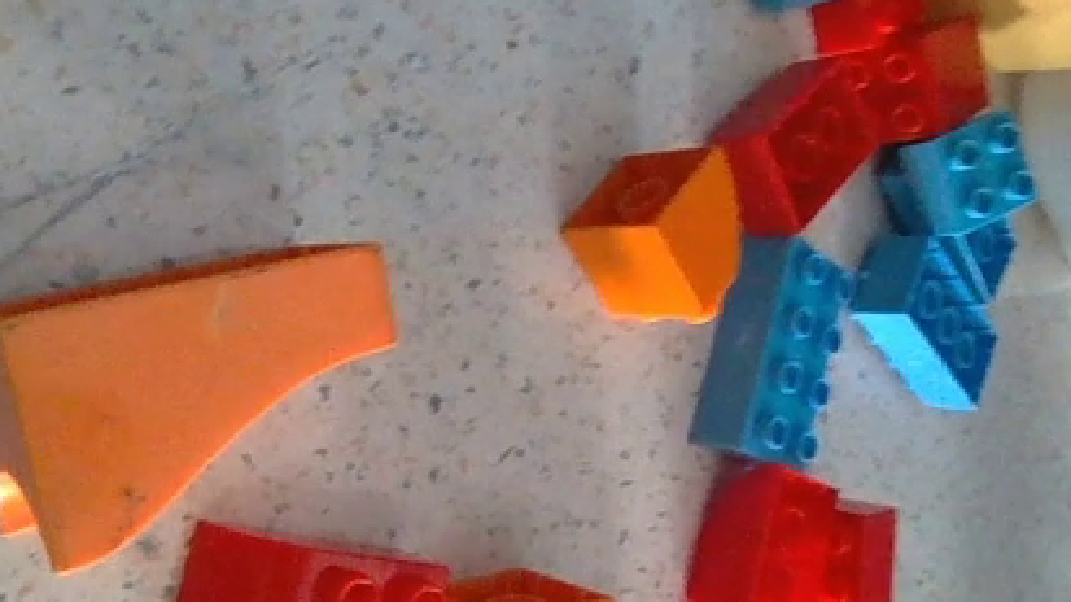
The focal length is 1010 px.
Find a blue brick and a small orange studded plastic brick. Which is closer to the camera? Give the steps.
Blue brick: pixel (766, 393), depth ~ 27.9 cm
Small orange studded plastic brick: pixel (657, 232), depth ~ 22.8 cm
Depths: 22.8 < 27.9
Closer to the camera: small orange studded plastic brick
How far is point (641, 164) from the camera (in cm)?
25.6
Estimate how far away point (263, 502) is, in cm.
19.9
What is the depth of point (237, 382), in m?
0.161
